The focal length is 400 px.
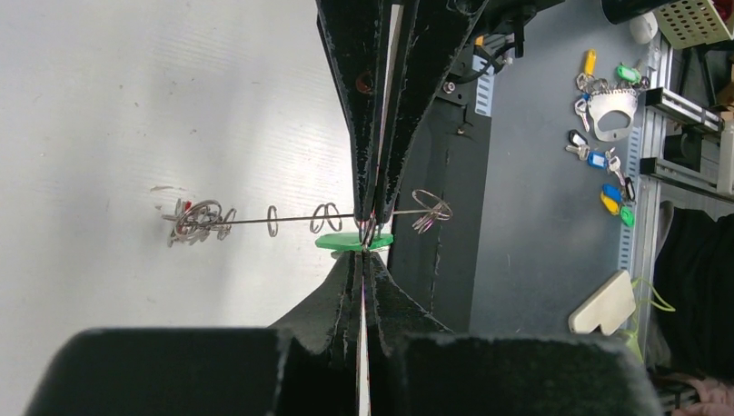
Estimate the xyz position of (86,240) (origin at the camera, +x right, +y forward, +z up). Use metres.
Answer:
(-0.221, 0.307, -0.025)

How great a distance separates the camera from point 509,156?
536 mm

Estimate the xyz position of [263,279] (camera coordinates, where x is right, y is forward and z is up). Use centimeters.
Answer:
(-9.8, 37.5, -6.8)

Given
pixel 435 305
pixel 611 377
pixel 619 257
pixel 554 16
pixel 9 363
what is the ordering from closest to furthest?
pixel 611 377, pixel 9 363, pixel 435 305, pixel 554 16, pixel 619 257

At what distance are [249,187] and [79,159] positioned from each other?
0.13 metres

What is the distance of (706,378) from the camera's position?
834 mm

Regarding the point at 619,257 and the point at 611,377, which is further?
the point at 619,257

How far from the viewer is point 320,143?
40.3 centimetres

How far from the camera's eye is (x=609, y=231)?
65.5 cm

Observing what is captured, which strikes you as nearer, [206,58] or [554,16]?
[206,58]

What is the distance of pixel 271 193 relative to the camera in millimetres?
378

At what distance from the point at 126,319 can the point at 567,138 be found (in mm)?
607

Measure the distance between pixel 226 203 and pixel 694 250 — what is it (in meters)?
0.98

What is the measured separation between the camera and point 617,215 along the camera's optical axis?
0.67m

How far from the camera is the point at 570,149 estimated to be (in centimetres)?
60.1

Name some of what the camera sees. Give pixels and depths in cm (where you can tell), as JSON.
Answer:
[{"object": "white block", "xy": [604, 304], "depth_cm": 63.3}, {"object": "green-headed key", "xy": [350, 241]}]

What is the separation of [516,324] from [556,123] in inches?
11.85

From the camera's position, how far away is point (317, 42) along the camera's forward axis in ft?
1.31
